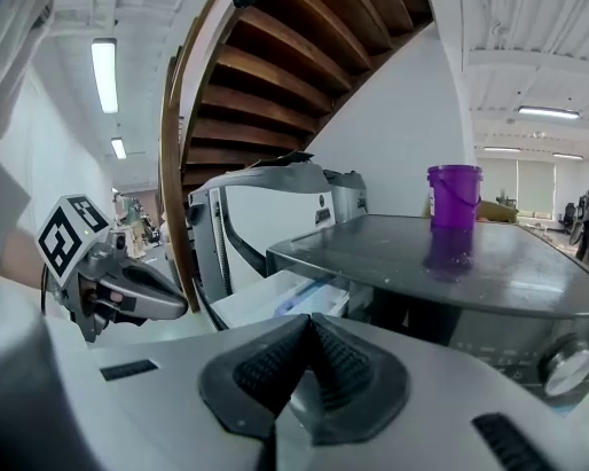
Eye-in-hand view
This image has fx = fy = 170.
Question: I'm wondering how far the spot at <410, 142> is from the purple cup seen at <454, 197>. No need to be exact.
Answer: ~47 inches

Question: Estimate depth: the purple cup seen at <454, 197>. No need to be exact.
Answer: ~13 inches

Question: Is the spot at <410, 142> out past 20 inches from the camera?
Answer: yes

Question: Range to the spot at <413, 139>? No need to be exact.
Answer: ~45 inches

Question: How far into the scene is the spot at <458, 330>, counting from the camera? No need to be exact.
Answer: ~5 inches

